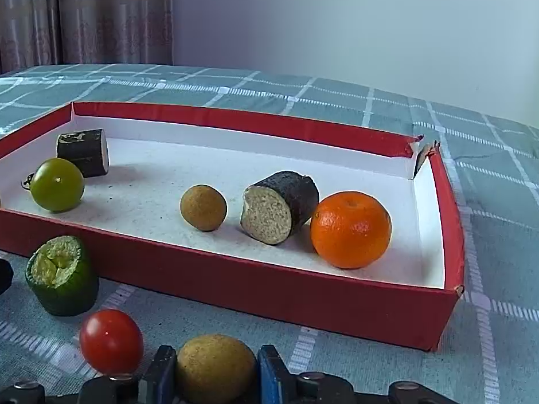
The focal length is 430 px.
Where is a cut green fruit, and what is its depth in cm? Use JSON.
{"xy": [63, 275], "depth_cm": 18.0}
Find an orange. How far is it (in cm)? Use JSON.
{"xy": [350, 230], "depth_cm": 20.8}
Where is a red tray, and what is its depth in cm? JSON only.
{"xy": [278, 291], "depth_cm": 17.8}
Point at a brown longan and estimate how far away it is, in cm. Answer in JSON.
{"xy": [215, 369], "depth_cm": 13.2}
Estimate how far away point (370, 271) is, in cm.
22.0
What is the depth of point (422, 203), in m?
0.273
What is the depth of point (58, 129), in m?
0.363
